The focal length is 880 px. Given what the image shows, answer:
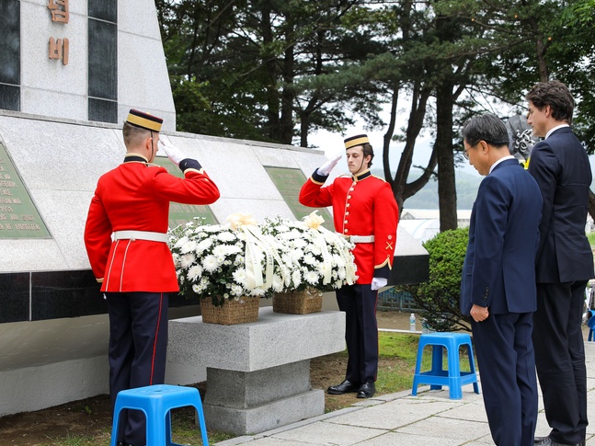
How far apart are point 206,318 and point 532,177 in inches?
86.4

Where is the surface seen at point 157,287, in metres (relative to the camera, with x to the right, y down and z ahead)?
(-0.79, 0.36, 4.96)

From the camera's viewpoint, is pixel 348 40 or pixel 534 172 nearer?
pixel 534 172

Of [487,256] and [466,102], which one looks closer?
[487,256]

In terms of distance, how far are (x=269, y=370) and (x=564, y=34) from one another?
38.9 feet

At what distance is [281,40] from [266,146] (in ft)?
38.0

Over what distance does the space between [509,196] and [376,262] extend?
99.6 inches

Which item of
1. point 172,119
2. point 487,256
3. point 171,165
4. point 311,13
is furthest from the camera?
point 311,13

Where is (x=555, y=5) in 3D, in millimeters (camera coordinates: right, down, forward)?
(4949, -4173, 16818)

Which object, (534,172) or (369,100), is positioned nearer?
(534,172)

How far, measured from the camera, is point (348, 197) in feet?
22.7

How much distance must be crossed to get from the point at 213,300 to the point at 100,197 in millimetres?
927

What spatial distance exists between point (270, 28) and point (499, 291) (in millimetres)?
17137

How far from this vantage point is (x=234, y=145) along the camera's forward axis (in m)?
7.96

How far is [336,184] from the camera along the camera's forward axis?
7100 mm

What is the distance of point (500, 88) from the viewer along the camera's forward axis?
66.7 feet

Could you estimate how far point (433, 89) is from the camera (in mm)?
20340

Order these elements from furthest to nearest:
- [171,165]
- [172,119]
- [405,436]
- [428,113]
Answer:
[428,113] → [172,119] → [171,165] → [405,436]

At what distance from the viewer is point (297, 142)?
23.1 m

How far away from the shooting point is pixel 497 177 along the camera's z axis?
439 cm

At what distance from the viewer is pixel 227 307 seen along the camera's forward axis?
5.40 meters

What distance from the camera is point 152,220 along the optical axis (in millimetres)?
5041

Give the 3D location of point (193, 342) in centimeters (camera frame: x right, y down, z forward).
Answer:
(-65, 75, 549)
